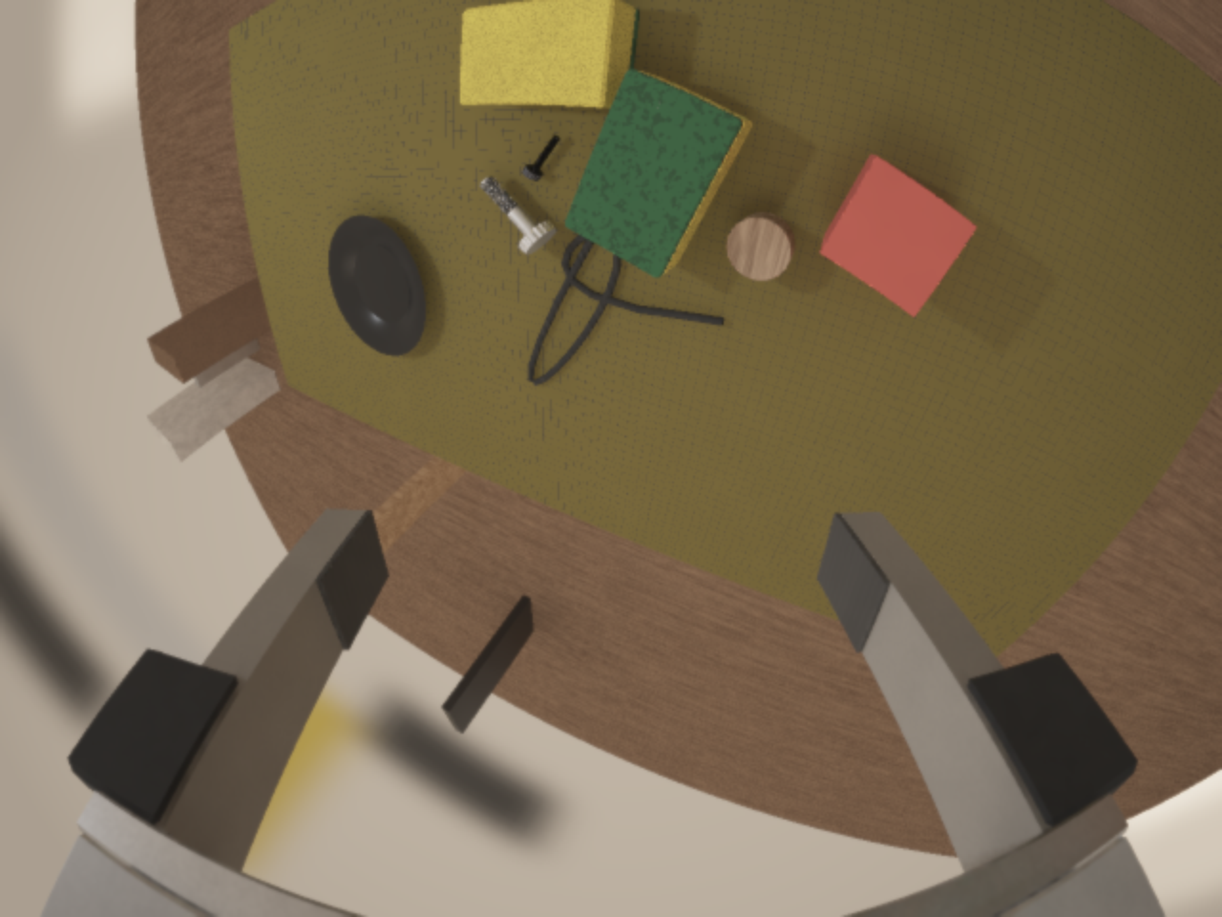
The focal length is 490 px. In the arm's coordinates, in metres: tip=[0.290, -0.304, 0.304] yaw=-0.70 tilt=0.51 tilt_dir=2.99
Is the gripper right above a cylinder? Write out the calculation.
Cylinder: at (760, 247)
Spot straight below the gripper: (783, 255)
Offset right in the image ≈ -0.013 m
Offset up in the image ≈ 0.002 m
Image right, in the arm's axes = (cos(yaw), sin(yaw)) = (cos(-0.70), sin(-0.70)) = (0.765, -0.644)
Image up, in the arm's axes = (-sin(yaw), cos(yaw)) = (0.644, 0.765)
Move = offset right · image right + offset up · image up = -0.013 · (0.765, -0.644) + 0.002 · (0.644, 0.765) = (-0.009, 0.010) m
Goal = tip + move = (0.290, -0.304) + (-0.009, 0.010) = (0.281, -0.294) m
Distance to move = √((-0.009)² + 0.010²) = 0.013 m
Lined up (within 0.02 m)? 0.013 < 0.02, so yes
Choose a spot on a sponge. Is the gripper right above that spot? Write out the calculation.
Sponge: at (653, 170)
Spot straight below the gripper: (783, 255)
Offset right in the image ≈ -0.076 m
Offset up in the image ≈ 0.039 m
Image right, in the arm's axes = (cos(yaw), sin(yaw)) = (cos(-0.70), sin(-0.70)) = (0.765, -0.644)
Image up, in the arm's axes = (-sin(yaw), cos(yaw)) = (0.644, 0.765)
Move = offset right · image right + offset up · image up = -0.076 · (0.765, -0.644) + 0.039 · (0.644, 0.765) = (-0.033, 0.079) m
Goal = tip + move = (0.290, -0.304) + (-0.033, 0.079) = (0.257, -0.225) m
Distance to move = √((-0.033)² + 0.079²) = 0.086 m
Lined up (within 0.02 m)? 0.086 ≥ 0.02, so no
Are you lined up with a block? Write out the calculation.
Block: at (896, 235)
Spot straight below the gripper: (783, 255)
Offset right in the image ≈ 0.057 m
Offset up in the image ≈ 0.032 m
Image right, in the arm's axes = (cos(yaw), sin(yaw)) = (cos(-0.70), sin(-0.70)) = (0.765, -0.644)
Image up, in the arm's axes = (-sin(yaw), cos(yaw)) = (0.644, 0.765)
Move = offset right · image right + offset up · image up = 0.057 · (0.765, -0.644) + 0.032 · (0.644, 0.765) = (0.064, -0.012) m
Goal = tip + move = (0.290, -0.304) + (0.064, -0.012) = (0.354, -0.316) m
Distance to move = √(0.064² + (-0.012)²) = 0.065 m
Lined up (within 0.02 m)? 0.065 ≥ 0.02, so no
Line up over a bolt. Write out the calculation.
Bolt: at (541, 161)
Spot straight below the gripper: (783, 255)
Offset right in the image ≈ -0.168 m
Offset up in the image ≈ 0.039 m
Image right, in the arm's axes = (cos(yaw), sin(yaw)) = (cos(-0.70), sin(-0.70)) = (0.765, -0.644)
Image up, in the arm's axes = (-sin(yaw), cos(yaw)) = (0.644, 0.765)
Move = offset right · image right + offset up · image up = -0.168 · (0.765, -0.644) + 0.039 · (0.644, 0.765) = (-0.103, 0.138) m
Goal = tip + move = (0.290, -0.304) + (-0.103, 0.138) = (0.187, -0.166) m
Distance to move = √((-0.103)² + 0.138²) = 0.172 m
Lined up already (within 0.02 m)? 0.172 ≥ 0.02, so no
